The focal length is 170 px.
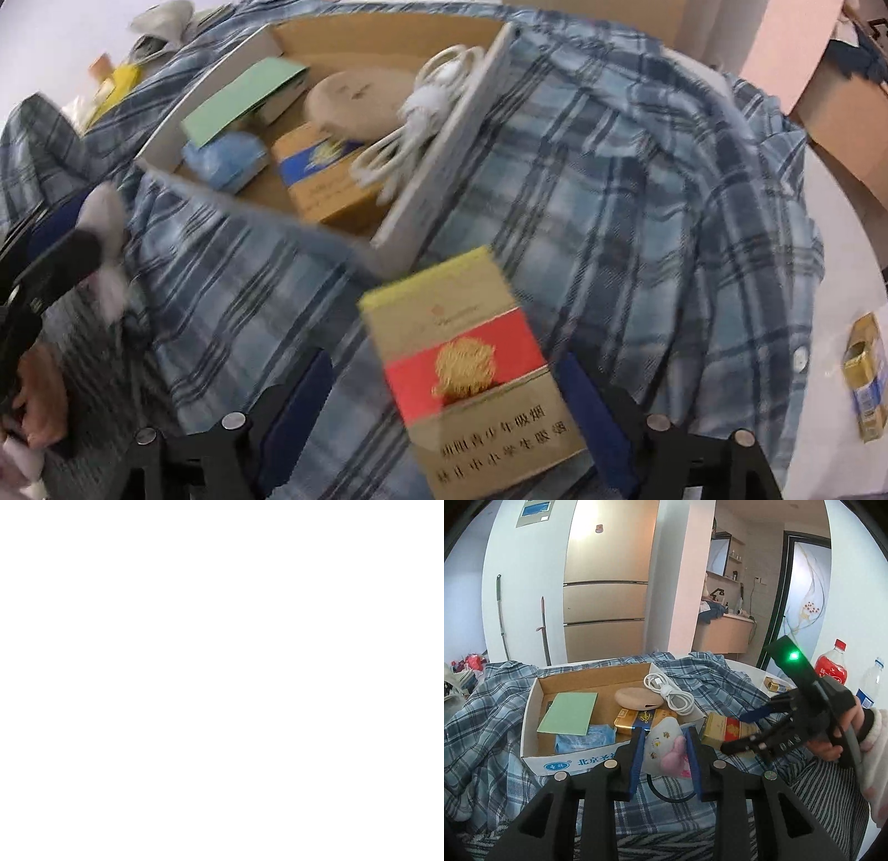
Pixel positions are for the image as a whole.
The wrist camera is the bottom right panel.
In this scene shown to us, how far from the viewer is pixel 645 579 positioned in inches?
35.91

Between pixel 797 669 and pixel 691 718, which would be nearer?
pixel 797 669

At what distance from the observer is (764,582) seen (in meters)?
1.511

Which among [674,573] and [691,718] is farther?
[674,573]

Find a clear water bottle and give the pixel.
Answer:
(870, 683)

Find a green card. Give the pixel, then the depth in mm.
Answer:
(569, 712), 203 mm

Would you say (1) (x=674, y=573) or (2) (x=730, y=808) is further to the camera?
(1) (x=674, y=573)

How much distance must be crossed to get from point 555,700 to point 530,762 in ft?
0.381

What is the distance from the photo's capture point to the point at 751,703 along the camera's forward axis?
12.32 inches

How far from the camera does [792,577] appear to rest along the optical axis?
121.7 centimetres

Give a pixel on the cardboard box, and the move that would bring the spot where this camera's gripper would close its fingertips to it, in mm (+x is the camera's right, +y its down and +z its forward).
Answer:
(530, 711), offset (-196, 0, 57)

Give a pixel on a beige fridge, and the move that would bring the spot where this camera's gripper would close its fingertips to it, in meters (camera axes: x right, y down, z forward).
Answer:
(608, 583), offset (-0.339, -0.643, 0.697)

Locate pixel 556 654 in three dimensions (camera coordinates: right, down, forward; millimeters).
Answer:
(-1016, -306, 1334)

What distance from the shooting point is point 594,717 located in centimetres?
25.0

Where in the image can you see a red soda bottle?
(832,664)

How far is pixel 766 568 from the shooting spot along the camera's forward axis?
1418mm

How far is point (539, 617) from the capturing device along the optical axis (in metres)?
1.075

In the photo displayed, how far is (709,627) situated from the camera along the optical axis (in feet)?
4.604

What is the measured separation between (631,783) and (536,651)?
5.504 feet

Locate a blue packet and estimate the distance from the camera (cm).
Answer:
(588, 739), 18.3 cm

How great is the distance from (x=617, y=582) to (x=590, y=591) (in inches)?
6.69

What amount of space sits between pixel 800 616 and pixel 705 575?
3.825 feet

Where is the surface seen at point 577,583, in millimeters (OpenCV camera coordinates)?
(-506, -592, 745)
